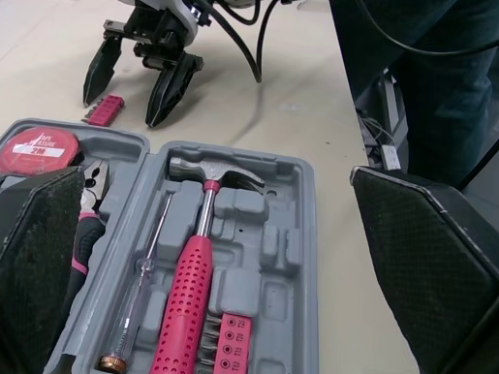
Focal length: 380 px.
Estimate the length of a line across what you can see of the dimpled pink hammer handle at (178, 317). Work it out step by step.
Actual size: about 2.1 cm
Edges: (164, 314), (201, 324)
Apparent size = sqrt((201 - 164)^2 + (324 - 314)^2) = 38 px
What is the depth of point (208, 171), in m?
0.287
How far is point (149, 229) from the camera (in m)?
0.255
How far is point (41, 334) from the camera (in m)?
0.071
